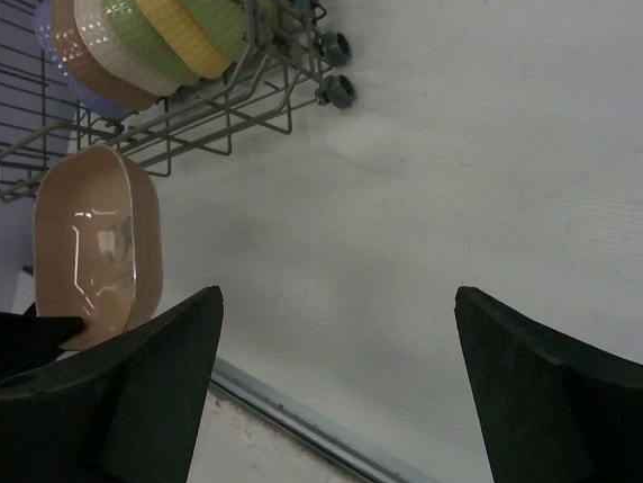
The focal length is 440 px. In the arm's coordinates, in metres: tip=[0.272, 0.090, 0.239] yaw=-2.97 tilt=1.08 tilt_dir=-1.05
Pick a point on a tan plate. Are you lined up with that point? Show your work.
Tan plate: at (96, 248)
Where the gripper would land if it went straight down: (505, 290)
Error right in the picture ≈ -0.275 m
Error up in the picture ≈ 0.036 m
Picture right, in the arm's axes = (cos(yaw), sin(yaw)) = (cos(-2.97), sin(-2.97)) = (-0.985, -0.171)
Picture up, in the arm's axes = (-sin(yaw), cos(yaw)) = (0.171, -0.985)
Move = error right × picture right + error up × picture up = -0.275 × (-0.985, -0.171) + 0.036 × (0.171, -0.985) = (0.277, 0.012) m
New position = tip + move = (0.272, 0.090) + (0.277, 0.012) = (0.549, 0.102) m
Distance to move = √(0.277² + 0.012²) = 0.277 m
Lined up (within 0.02 m)? 0.277 ≥ 0.02, so no
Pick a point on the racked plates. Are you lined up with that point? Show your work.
Racked plates: at (146, 11)
Where the gripper would land if it went straight down: (505, 290)
Error right in the picture ≈ -0.264 m
Error up in the picture ≈ 0.254 m
Picture right, in the arm's axes = (cos(yaw), sin(yaw)) = (cos(-2.97), sin(-2.97)) = (-0.985, -0.171)
Picture up, in the arm's axes = (-sin(yaw), cos(yaw)) = (0.171, -0.985)
Move = error right × picture right + error up × picture up = -0.264 × (-0.985, -0.171) + 0.254 × (0.171, -0.985) = (0.303, -0.205) m
New position = tip + move = (0.272, 0.090) + (0.303, -0.205) = (0.575, -0.115) m
Distance to move = √(0.303² + (-0.205)²) = 0.366 m
Lined up (within 0.02 m)? 0.366 ≥ 0.02, so no
